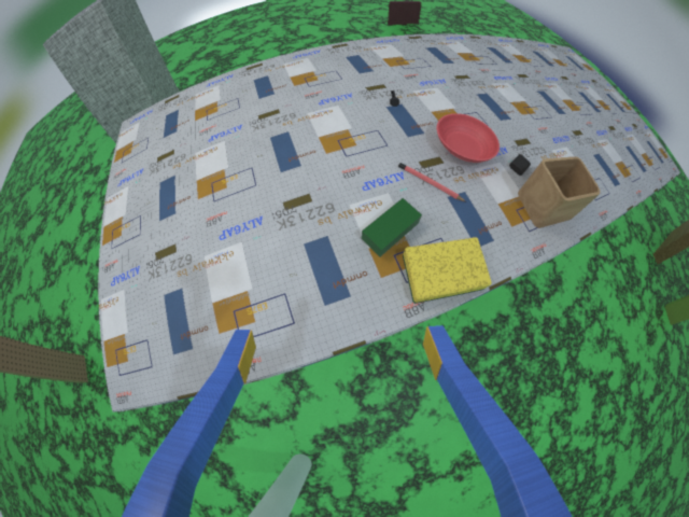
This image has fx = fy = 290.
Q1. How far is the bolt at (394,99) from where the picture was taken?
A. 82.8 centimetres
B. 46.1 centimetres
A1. B

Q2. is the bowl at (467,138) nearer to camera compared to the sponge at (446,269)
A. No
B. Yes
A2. A

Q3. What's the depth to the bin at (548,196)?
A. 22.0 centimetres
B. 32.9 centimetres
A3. B

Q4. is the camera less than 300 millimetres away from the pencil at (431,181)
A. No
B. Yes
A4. A

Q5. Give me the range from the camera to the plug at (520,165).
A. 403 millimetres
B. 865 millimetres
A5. A

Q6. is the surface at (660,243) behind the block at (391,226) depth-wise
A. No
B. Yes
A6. B

